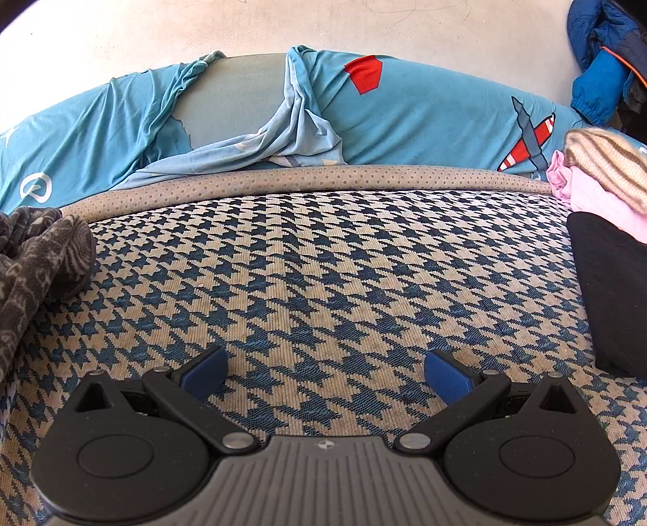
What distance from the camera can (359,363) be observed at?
15.1 cm

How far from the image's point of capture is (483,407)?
0.066 m

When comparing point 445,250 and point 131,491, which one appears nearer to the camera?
point 131,491

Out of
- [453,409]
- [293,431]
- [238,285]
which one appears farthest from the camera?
[238,285]

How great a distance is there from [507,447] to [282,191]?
1.004ft

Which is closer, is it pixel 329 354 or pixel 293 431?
pixel 293 431

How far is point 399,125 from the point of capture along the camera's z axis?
1.117 ft

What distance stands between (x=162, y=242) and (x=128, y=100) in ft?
0.711

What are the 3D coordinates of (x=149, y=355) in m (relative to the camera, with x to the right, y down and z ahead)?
(-0.100, 0.043, 0.148)

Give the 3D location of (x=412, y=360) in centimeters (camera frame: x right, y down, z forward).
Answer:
(4.6, 4.2, 15.2)

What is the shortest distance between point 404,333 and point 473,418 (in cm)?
10.4

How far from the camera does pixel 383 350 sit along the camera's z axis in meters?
0.157

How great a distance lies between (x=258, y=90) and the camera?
29.7cm

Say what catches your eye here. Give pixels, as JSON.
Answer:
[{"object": "stacked clothes", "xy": [599, 190]}]

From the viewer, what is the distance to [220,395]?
13.3 centimetres

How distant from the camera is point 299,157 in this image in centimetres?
32.3

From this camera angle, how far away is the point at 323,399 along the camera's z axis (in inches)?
5.29
